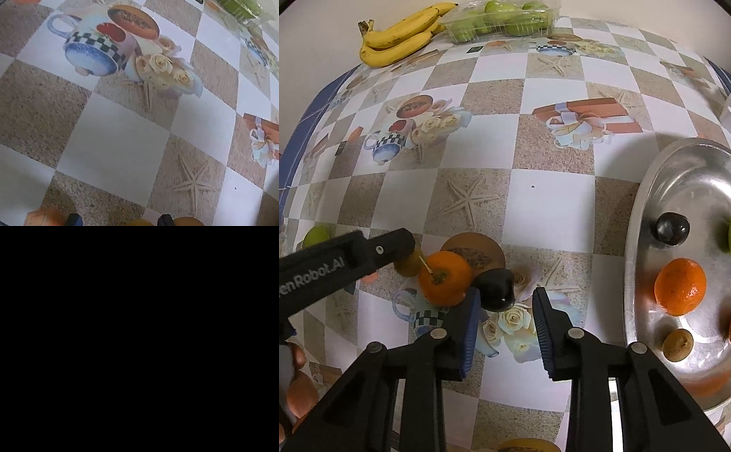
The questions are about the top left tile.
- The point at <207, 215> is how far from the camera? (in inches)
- about 6.1 inches
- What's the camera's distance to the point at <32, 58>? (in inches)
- about 5.7 inches
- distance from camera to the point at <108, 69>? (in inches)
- about 6.5 inches
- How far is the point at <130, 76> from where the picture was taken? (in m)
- about 0.171 metres
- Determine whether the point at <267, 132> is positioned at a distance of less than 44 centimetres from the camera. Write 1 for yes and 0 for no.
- 1
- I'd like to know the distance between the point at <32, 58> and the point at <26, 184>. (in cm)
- about 9.4 centimetres
